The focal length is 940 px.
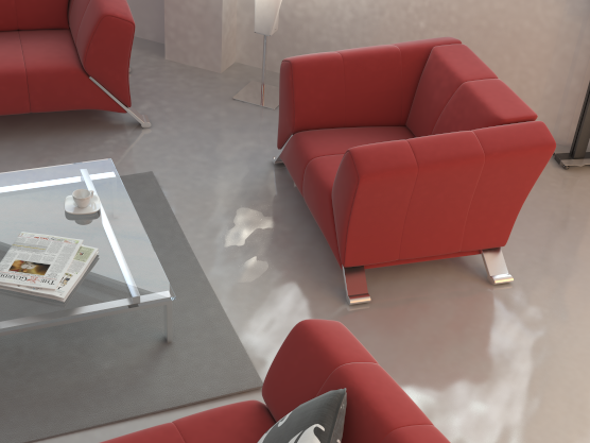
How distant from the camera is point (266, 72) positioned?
6077 millimetres

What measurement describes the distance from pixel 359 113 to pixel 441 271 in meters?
0.91

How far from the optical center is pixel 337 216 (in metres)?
4.10

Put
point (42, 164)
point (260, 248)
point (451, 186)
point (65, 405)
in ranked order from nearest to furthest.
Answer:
1. point (65, 405)
2. point (451, 186)
3. point (260, 248)
4. point (42, 164)

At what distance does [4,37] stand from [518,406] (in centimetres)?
348

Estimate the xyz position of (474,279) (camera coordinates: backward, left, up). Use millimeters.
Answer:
(-4388, -843, -274)

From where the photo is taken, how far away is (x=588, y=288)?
14.4 feet

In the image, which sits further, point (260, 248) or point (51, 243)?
point (260, 248)

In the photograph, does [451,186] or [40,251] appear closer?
[40,251]

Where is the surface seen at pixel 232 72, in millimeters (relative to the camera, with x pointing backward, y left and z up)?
(-6044, 392, 936)

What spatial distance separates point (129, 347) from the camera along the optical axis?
3.83 metres

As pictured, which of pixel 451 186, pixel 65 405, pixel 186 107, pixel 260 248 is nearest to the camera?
pixel 65 405

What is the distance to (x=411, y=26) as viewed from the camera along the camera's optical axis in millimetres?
5572

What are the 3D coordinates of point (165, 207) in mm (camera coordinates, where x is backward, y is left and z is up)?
(-4701, 645, 66)

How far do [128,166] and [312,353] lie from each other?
7.94ft

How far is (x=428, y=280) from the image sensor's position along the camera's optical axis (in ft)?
14.3

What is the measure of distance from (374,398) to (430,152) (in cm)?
155

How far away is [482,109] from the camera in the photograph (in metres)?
4.27

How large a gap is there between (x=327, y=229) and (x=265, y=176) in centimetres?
86

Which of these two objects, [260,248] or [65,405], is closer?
[65,405]

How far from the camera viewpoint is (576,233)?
4777mm

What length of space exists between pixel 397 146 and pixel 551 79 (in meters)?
1.81

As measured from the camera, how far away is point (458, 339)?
402cm
